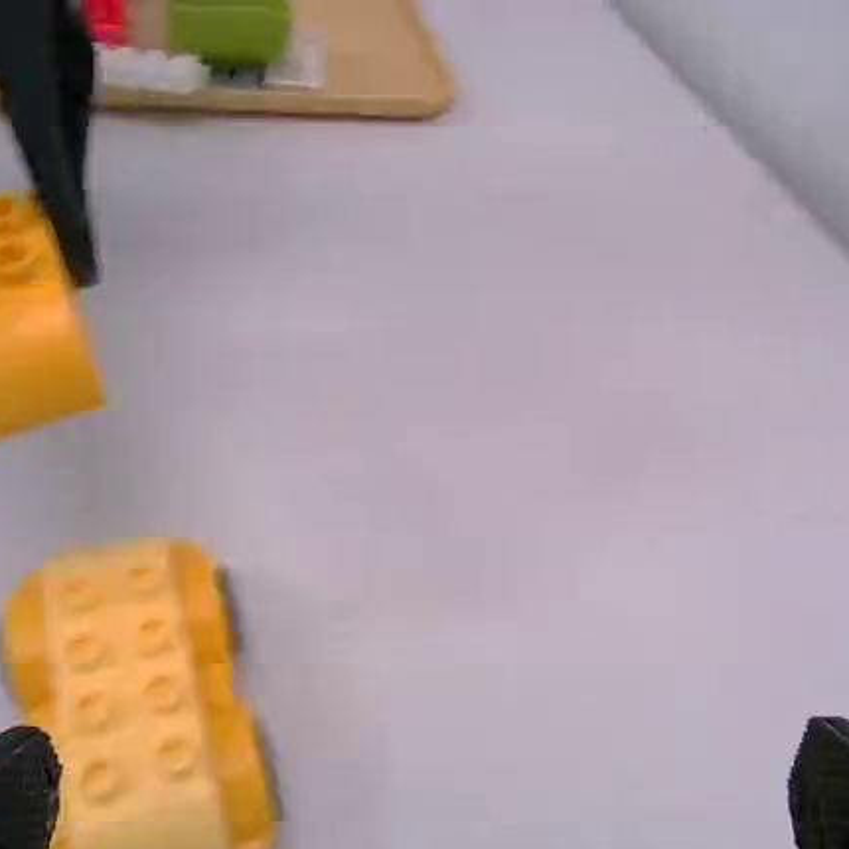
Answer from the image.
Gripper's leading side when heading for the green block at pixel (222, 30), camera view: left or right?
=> left
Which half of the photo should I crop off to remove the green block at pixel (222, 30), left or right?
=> left
